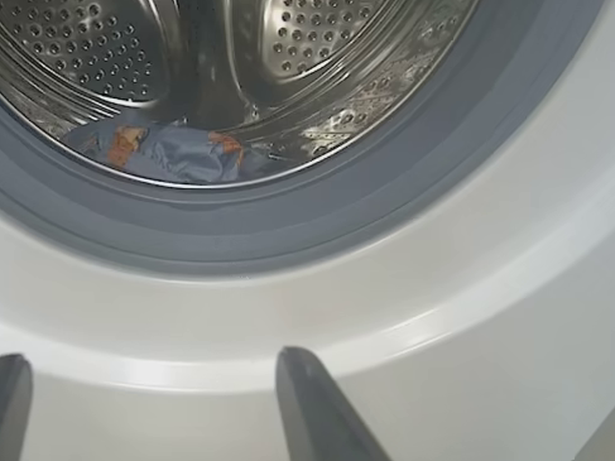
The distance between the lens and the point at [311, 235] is 0.343 m.
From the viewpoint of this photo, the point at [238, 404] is 0.389 m away.
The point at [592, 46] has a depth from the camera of 0.315 m.
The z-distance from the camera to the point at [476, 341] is 0.395 m.
